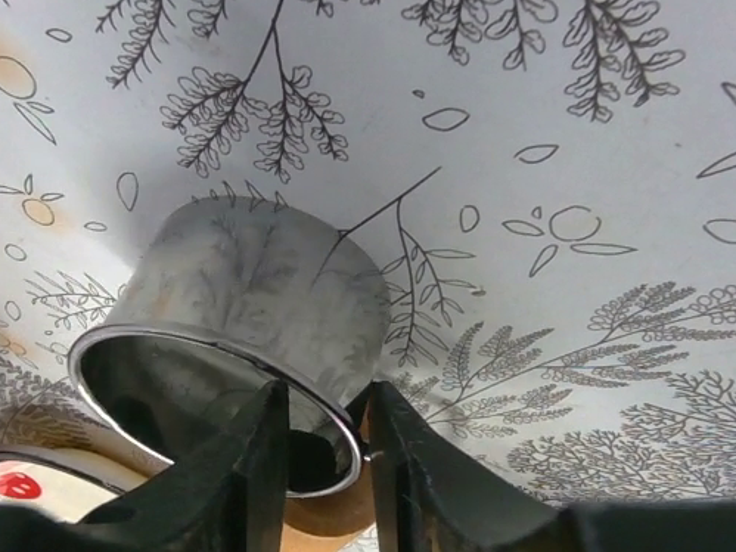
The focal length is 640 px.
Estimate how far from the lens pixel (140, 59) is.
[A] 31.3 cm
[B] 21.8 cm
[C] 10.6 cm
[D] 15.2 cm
C

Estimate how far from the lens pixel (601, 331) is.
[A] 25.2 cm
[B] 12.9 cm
B

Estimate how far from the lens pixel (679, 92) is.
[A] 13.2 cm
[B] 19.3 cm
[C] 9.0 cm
C

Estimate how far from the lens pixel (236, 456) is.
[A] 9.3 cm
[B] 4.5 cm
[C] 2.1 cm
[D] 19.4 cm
A

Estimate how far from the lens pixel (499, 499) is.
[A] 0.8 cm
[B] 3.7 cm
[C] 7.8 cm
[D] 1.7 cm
C

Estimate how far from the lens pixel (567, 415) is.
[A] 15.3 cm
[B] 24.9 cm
A

